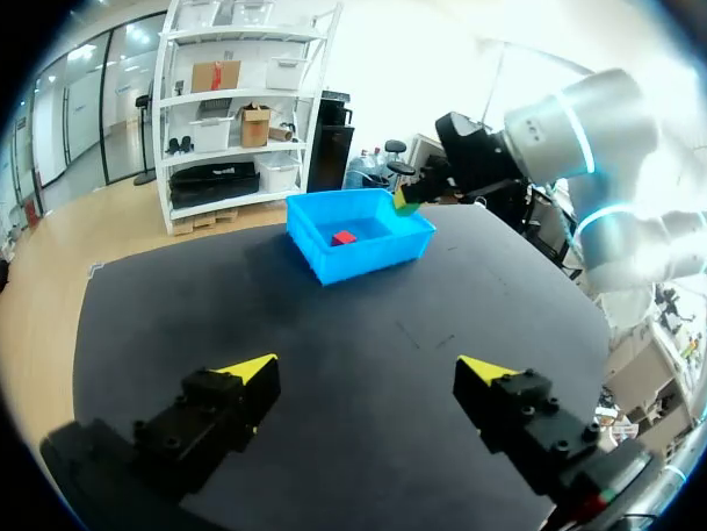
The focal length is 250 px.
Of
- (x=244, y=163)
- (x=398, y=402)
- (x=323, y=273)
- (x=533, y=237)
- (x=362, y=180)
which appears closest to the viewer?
(x=398, y=402)

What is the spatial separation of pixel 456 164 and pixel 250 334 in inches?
12.59

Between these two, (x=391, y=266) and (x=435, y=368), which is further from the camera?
(x=391, y=266)

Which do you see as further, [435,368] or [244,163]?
[244,163]

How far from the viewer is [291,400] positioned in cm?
22.5

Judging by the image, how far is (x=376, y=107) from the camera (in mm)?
2094

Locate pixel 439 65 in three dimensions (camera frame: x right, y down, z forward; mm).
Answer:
(964, -2364, 2021)

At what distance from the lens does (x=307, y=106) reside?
172.8cm

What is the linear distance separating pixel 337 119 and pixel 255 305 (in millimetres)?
1998

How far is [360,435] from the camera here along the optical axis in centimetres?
20.7

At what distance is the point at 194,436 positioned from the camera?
43mm

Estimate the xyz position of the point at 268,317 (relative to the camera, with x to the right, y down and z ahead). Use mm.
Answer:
(-111, 67, 300)

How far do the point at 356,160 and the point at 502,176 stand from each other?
2.160m

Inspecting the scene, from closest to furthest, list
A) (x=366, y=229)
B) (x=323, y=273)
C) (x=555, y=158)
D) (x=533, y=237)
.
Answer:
(x=555, y=158)
(x=323, y=273)
(x=366, y=229)
(x=533, y=237)

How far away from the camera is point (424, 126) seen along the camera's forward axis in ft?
8.177

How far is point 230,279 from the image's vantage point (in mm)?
336

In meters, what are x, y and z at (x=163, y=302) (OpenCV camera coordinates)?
(-0.276, 0.051, 0.271)

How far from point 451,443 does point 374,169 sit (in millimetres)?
2351

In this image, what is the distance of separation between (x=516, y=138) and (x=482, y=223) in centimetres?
58.7

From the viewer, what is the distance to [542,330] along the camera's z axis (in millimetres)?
370

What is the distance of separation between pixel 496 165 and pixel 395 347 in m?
0.252

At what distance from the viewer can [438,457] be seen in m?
0.192

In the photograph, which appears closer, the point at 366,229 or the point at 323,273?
the point at 323,273
